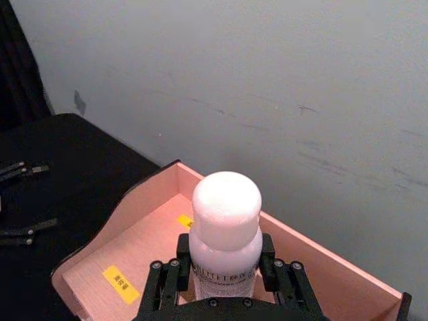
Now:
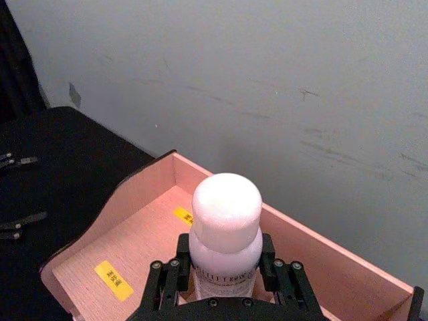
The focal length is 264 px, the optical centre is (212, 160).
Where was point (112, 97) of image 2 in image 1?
[117, 106]
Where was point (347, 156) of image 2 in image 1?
[342, 168]
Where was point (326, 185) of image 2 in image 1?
[322, 195]
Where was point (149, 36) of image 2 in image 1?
[155, 50]
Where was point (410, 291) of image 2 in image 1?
[399, 297]
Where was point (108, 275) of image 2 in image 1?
[116, 279]
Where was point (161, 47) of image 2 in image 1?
[166, 61]
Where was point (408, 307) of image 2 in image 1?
[397, 312]
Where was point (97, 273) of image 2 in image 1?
[105, 277]
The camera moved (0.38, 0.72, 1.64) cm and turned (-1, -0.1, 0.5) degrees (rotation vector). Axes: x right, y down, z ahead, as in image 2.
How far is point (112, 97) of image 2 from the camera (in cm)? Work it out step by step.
In image 1: (117, 106)
Lens distortion: small
Corrected for the turn = (117, 106) rotated by (1, 0.1, -0.5) degrees = (117, 102)
Shift in x = 117 − 112 = 5 px, too small to triangulate
Depth ≈ 56.7 cm
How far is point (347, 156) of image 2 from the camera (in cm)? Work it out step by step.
In image 1: (342, 168)
Lens distortion: small
Corrected for the turn = (342, 168) rotated by (1, 0.1, -0.5) degrees = (343, 162)
Shift in y = 162 − 156 = 6 px, too small to triangulate
Depth ≈ 28.3 cm
